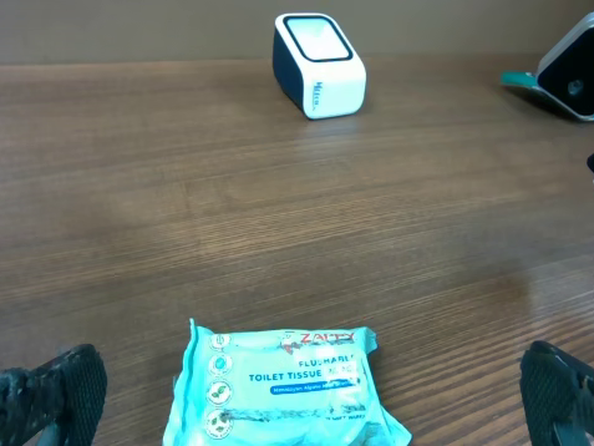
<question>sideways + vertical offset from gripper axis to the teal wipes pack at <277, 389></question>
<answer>Left by 0.020 m / down by 0.105 m.</answer>
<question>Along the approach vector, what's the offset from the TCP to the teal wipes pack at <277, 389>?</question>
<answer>~0.086 m.</answer>
